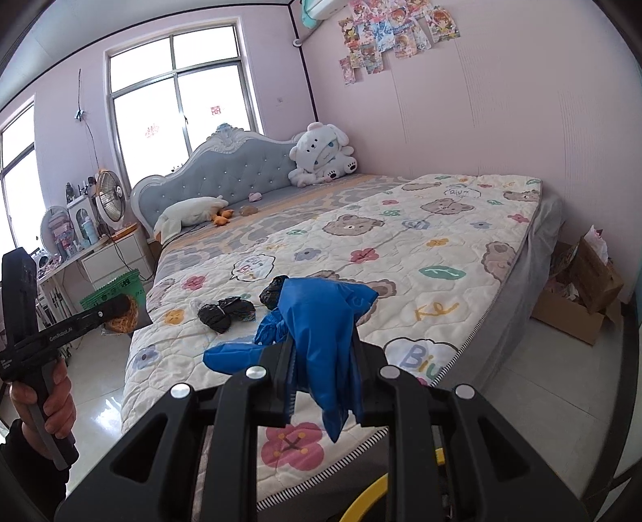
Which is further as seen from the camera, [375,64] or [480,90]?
[375,64]

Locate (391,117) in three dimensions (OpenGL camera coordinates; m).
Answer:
(0.556, 1.138, -1.686)

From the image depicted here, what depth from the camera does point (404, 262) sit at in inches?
23.51

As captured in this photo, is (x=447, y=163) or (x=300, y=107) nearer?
(x=447, y=163)

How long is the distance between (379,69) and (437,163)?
902 mm

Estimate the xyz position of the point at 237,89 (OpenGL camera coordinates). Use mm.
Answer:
(-905, 1843, -2115)

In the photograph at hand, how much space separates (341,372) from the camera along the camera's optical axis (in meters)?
0.09

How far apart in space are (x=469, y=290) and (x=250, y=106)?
8.800ft

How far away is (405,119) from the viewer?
5.230 feet

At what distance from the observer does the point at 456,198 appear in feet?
3.33

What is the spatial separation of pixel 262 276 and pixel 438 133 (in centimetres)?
152.4

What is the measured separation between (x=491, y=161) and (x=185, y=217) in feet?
7.15

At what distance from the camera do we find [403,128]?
1.65 m

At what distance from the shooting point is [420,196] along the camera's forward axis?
3.790 ft

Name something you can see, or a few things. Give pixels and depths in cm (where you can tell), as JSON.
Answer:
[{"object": "fan", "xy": [110, 197]}, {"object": "open cardboard box", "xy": [586, 296]}, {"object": "crumpled blue plastic bag", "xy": [317, 318], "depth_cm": 10.4}]

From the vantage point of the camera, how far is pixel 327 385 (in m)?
0.09

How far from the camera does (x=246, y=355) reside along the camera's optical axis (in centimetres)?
13.5

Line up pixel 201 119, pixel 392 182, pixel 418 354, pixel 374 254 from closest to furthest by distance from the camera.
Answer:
pixel 418 354 → pixel 374 254 → pixel 392 182 → pixel 201 119
